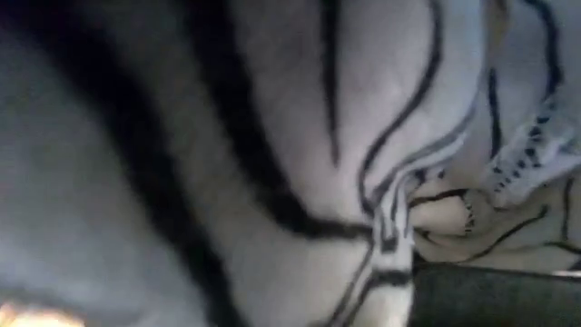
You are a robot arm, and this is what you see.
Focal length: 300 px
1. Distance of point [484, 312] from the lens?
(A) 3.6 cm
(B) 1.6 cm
(A)
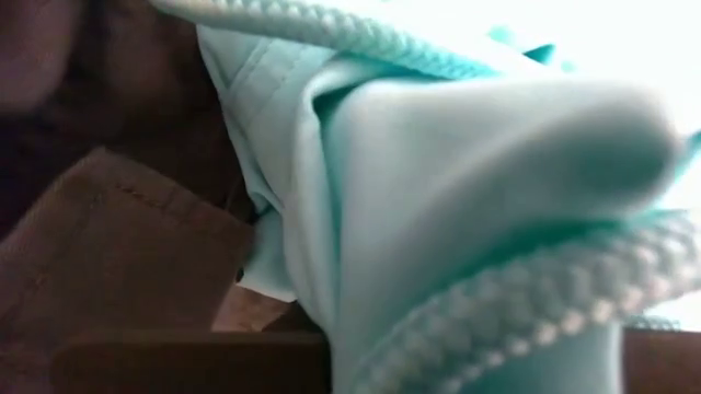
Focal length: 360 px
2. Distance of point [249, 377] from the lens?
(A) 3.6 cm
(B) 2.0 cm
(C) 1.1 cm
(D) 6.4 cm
(A)
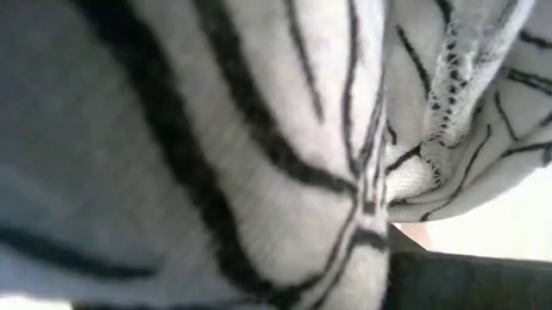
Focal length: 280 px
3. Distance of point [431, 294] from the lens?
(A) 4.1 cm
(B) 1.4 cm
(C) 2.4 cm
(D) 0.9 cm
(A)
